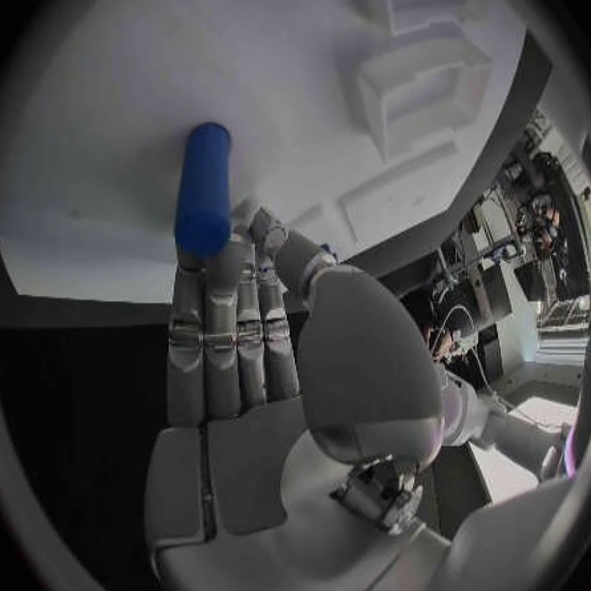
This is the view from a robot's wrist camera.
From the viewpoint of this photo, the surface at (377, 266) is 46 centimetres away.
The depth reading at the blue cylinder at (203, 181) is 5 centimetres.
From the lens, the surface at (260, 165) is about 9 centimetres away.
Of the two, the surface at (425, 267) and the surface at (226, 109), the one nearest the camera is the surface at (226, 109).
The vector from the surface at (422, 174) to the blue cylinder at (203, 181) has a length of 17 centimetres.
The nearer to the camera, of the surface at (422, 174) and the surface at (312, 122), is the surface at (312, 122).
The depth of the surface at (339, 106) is 7 centimetres.
